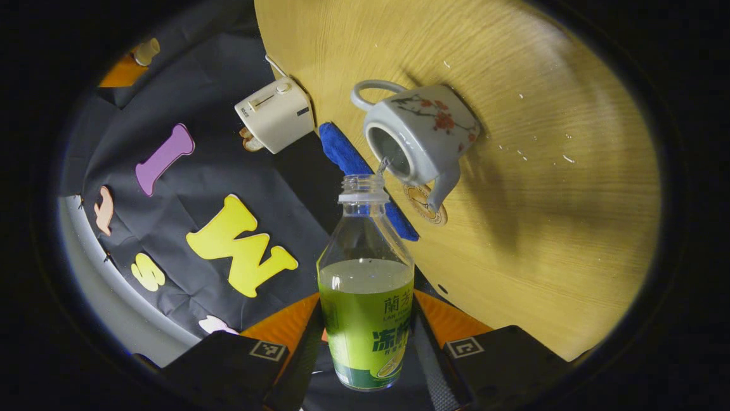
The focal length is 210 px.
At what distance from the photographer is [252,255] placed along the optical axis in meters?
0.548

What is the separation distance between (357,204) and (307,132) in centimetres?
47.2

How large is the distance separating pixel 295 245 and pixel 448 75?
1.960 feet

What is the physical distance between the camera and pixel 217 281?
1.725 feet

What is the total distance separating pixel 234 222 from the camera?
20.58 inches

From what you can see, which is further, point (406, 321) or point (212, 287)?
point (212, 287)

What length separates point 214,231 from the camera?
19.97 inches

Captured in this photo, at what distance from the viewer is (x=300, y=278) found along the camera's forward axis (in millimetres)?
597

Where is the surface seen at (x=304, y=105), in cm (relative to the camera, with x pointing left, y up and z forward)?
(12.8, 24.4, 36.8)

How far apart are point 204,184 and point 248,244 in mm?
260

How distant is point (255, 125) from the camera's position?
1.118ft

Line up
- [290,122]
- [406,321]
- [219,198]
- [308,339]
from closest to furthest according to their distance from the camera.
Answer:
1. [308,339]
2. [406,321]
3. [290,122]
4. [219,198]

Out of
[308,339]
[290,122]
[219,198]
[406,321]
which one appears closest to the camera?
[308,339]

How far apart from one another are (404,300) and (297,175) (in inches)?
21.00

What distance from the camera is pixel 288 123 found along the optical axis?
0.397 m

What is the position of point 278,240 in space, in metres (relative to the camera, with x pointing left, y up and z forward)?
(0.265, -0.119, 0.563)

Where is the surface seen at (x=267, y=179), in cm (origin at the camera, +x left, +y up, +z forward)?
(28.4, 8.7, 53.6)

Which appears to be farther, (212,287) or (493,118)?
(212,287)

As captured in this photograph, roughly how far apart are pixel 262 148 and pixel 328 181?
23.4 centimetres

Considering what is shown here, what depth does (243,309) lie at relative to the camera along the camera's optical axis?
22.23 inches

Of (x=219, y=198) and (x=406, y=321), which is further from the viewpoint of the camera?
(x=219, y=198)

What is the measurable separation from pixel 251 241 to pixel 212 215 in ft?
0.537

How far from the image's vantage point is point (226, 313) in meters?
0.546
